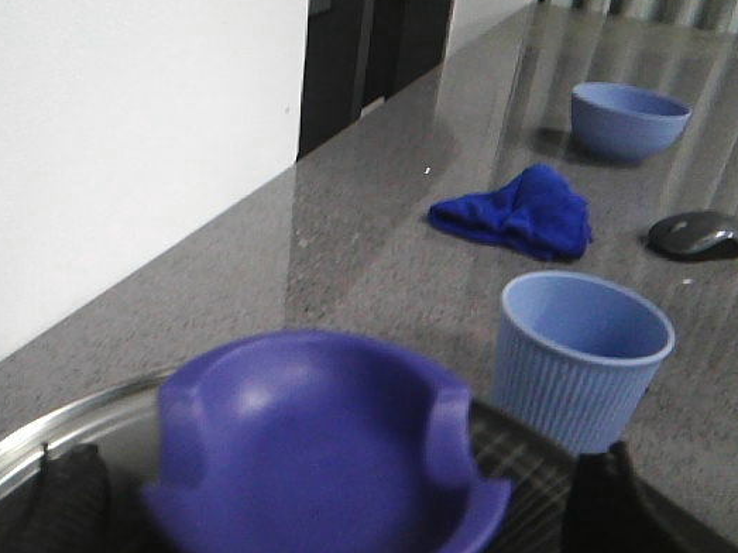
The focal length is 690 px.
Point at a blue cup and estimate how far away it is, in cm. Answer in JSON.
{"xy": [579, 392], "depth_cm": 32.1}
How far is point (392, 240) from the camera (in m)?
0.635
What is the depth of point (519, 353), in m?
0.336
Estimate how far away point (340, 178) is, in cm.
75.0
